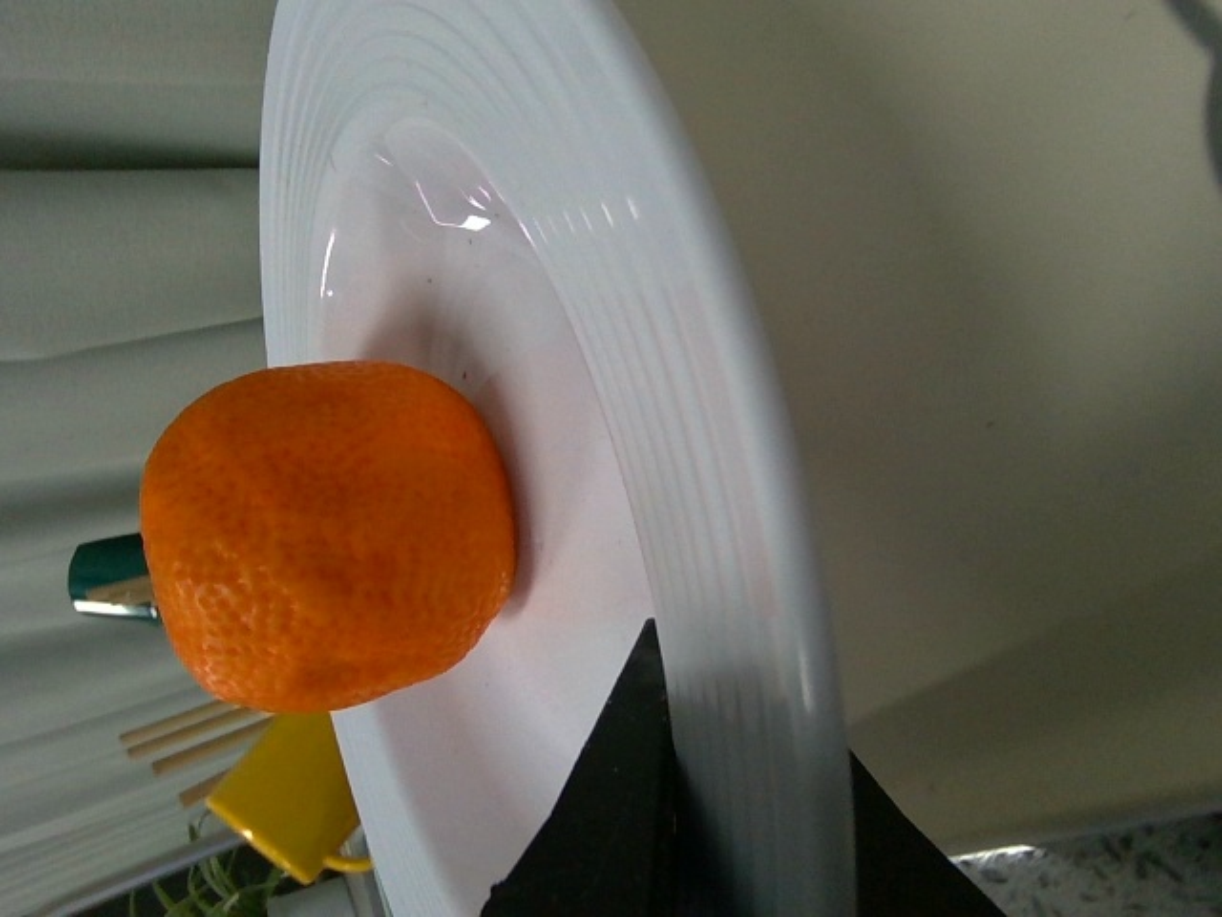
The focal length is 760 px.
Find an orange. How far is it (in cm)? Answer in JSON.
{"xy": [329, 511], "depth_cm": 12.1}
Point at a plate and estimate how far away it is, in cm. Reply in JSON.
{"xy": [489, 218], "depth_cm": 13.4}
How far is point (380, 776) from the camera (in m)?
0.21
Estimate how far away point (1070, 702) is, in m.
0.08
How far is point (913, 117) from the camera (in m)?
0.08
